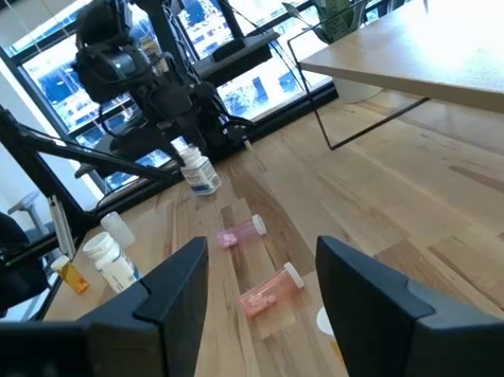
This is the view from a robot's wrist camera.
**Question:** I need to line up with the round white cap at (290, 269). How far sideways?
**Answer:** 42 millimeters to the right

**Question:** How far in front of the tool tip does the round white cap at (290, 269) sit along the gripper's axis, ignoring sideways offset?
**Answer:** around 193 millimeters

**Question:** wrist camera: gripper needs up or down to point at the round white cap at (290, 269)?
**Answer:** down

